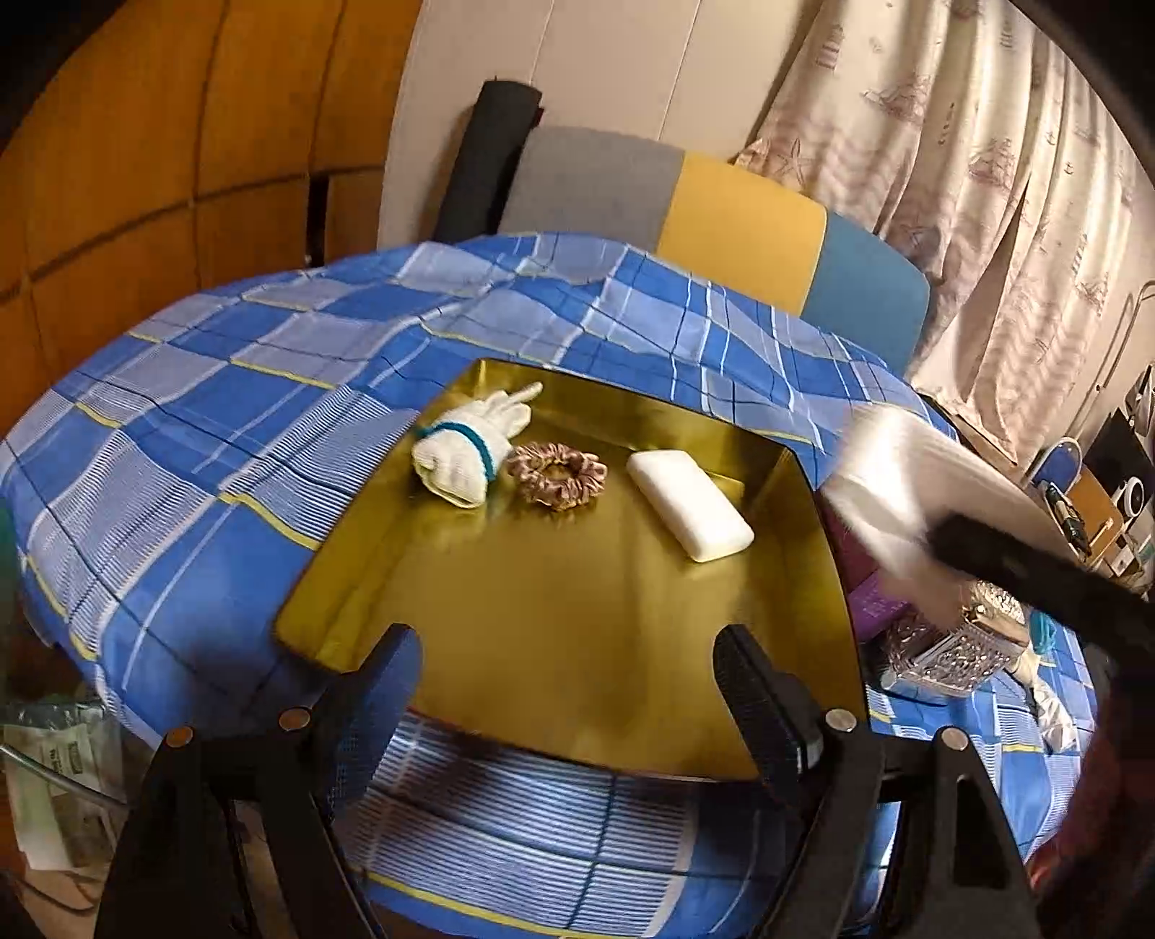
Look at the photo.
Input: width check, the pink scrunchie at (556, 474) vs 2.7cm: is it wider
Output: Yep
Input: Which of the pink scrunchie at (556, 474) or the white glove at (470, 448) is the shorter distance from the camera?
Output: The white glove
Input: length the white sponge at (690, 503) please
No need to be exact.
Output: ~10cm
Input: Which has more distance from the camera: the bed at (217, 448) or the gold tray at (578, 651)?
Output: The bed
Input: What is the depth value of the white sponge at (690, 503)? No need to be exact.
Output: ~30cm
